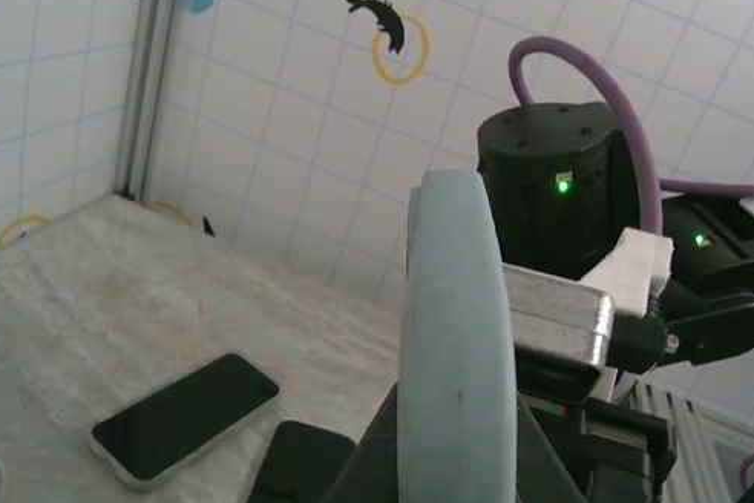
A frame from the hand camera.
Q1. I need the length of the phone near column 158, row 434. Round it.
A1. I'd say 15 cm.

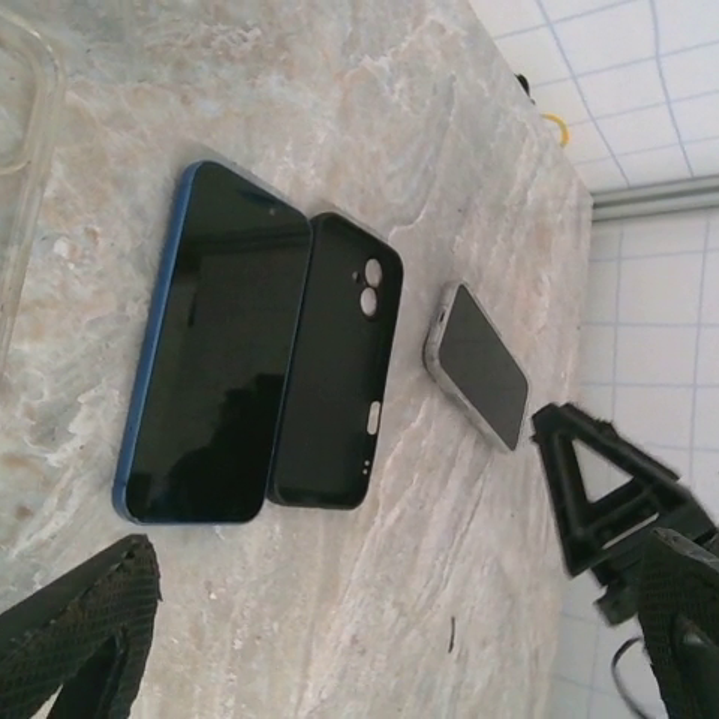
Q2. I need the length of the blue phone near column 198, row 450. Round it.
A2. I'd say 15 cm.

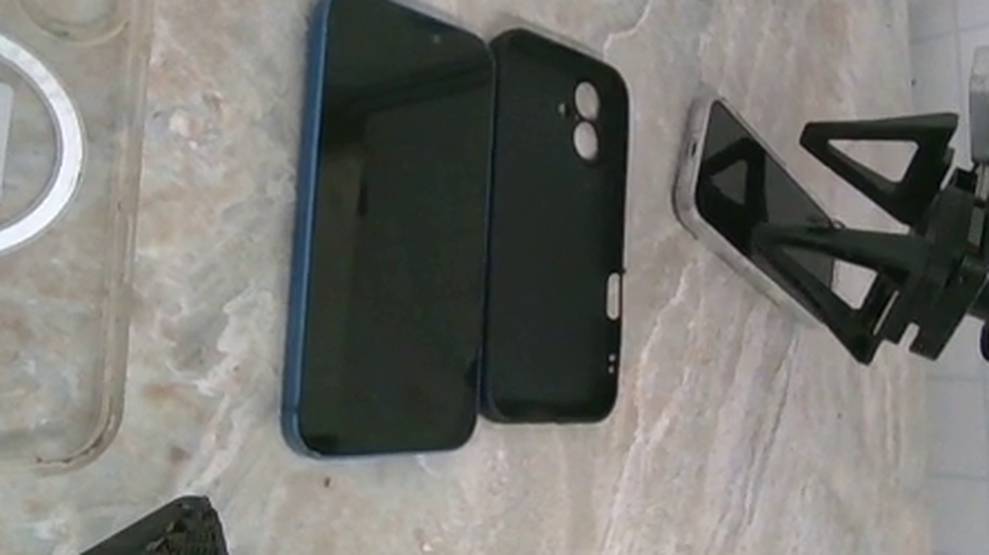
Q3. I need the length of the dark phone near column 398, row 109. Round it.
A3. I'd say 14 cm.

